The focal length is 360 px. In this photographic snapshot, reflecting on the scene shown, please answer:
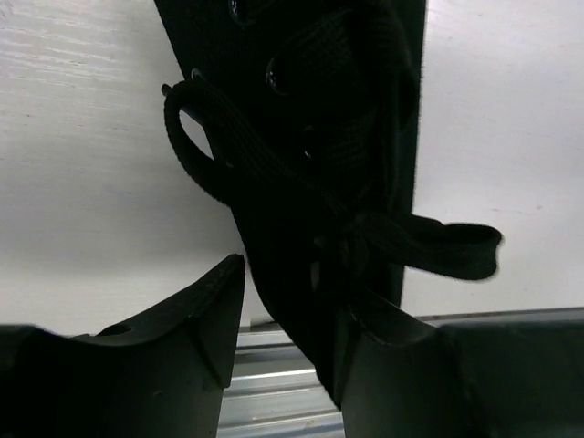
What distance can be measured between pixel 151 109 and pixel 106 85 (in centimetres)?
1.6

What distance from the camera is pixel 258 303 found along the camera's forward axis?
0.184m

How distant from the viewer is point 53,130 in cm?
12.4

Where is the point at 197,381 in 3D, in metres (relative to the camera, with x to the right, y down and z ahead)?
(-0.023, 0.037, 0.082)

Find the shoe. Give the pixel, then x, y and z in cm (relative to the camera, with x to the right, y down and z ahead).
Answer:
[319, 137], at (0.6, -2.2, 9.0)

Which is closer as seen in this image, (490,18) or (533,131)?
(490,18)

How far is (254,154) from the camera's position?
0.091 m

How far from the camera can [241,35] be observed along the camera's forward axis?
0.087 m

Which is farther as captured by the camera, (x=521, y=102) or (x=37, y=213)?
(x=521, y=102)

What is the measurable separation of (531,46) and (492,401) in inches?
6.97

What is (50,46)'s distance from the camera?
11.3 centimetres

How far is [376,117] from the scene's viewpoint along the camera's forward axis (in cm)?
8.9

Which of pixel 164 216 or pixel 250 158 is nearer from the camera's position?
pixel 250 158

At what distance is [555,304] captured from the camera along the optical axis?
25.3cm

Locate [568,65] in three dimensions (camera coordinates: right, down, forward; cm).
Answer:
(12.6, -7.3, 16.3)

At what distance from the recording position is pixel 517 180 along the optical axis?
188mm

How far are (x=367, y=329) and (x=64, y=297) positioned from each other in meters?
0.143

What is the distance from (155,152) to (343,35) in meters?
0.087
